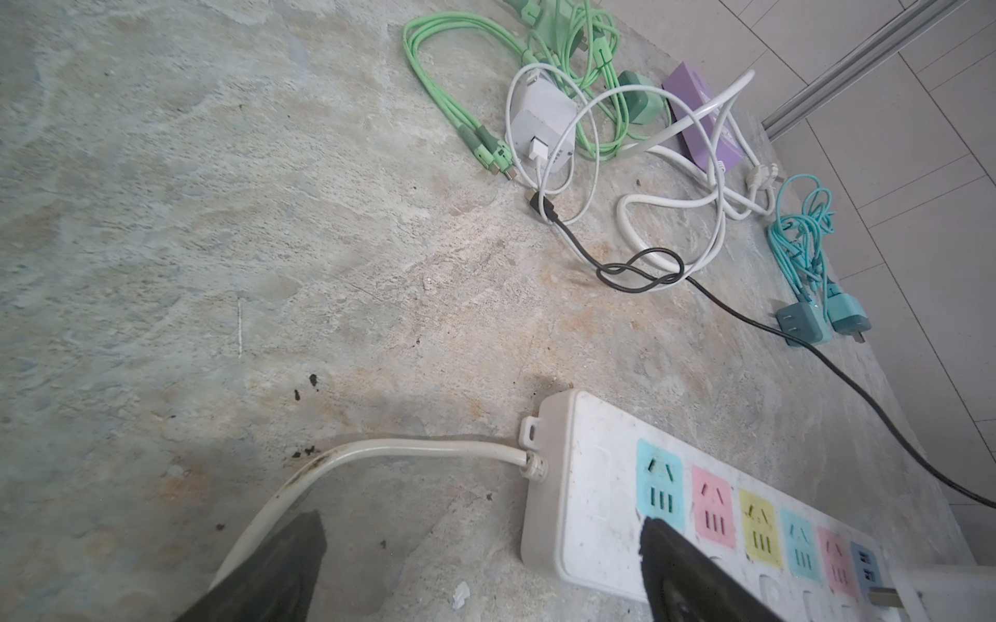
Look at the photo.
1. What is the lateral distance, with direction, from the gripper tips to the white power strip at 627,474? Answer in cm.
From here, 7 centimeters to the right.
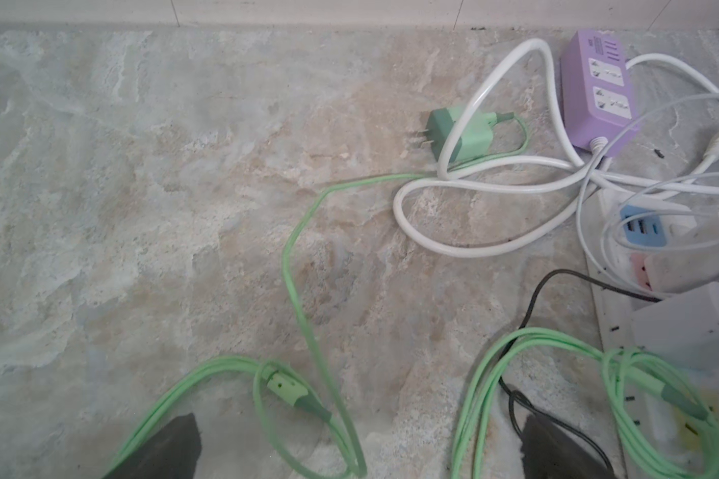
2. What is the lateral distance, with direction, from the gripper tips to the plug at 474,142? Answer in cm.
From here, 10 centimeters to the right.
